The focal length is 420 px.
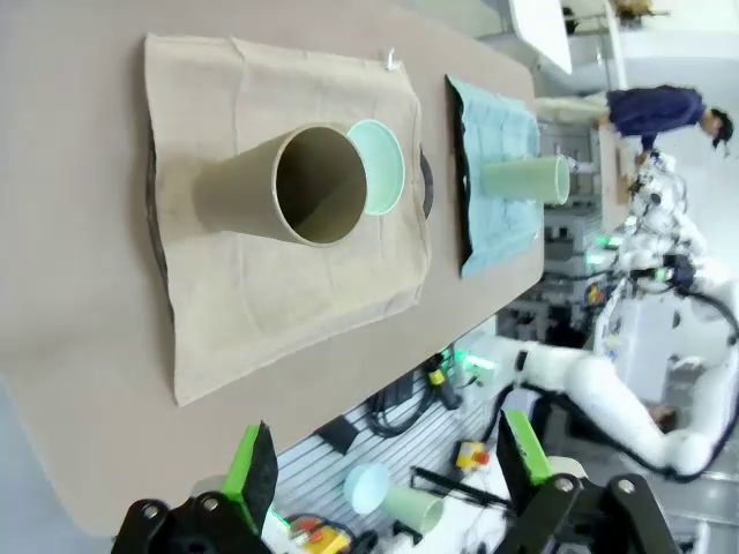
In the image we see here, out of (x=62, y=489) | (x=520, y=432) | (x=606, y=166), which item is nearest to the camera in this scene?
(x=520, y=432)

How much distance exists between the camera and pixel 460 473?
45.82 inches

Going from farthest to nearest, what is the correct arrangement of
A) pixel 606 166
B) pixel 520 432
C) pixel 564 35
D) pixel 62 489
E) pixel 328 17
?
pixel 606 166
pixel 564 35
pixel 328 17
pixel 62 489
pixel 520 432

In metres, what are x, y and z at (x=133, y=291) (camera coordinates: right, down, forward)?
(-0.214, 0.006, 0.341)

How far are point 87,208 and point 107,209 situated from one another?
20 mm

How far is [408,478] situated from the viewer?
97.5cm

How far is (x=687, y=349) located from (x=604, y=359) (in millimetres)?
3759

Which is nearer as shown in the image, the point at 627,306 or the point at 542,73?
the point at 627,306

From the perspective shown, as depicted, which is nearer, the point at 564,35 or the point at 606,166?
the point at 564,35

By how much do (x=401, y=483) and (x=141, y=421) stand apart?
2.491 ft

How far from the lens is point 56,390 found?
0.288 metres

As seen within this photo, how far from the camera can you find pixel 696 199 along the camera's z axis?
3414 millimetres

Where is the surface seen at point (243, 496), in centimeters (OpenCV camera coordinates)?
(-3.3, 5.5, 9.6)

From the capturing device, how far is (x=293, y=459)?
69.4cm

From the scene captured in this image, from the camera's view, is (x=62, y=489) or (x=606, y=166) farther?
(x=606, y=166)

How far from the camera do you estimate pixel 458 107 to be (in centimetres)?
71.6

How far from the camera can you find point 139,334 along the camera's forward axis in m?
0.349

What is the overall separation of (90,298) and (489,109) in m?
0.741

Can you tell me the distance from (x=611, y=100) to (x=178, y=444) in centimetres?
245.9

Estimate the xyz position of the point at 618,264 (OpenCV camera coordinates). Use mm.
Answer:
(1483, -121, 2191)

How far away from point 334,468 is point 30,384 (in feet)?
2.019

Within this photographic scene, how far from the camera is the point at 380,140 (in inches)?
19.39

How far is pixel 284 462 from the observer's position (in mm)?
678
